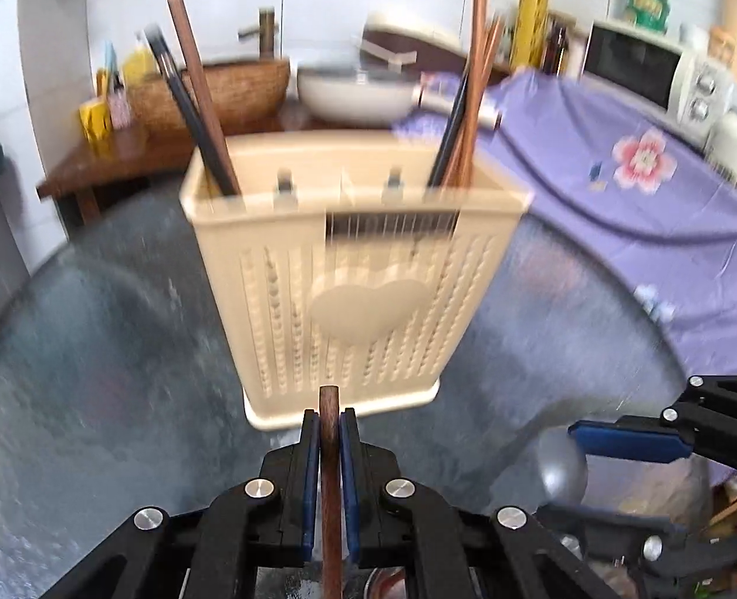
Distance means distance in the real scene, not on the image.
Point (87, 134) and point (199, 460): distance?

98.8 centimeters

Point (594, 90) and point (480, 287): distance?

100.3 centimeters

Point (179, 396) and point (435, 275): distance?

18.9 centimeters

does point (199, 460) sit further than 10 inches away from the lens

no

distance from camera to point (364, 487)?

7.8 centimeters

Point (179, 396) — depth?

22.0 centimeters

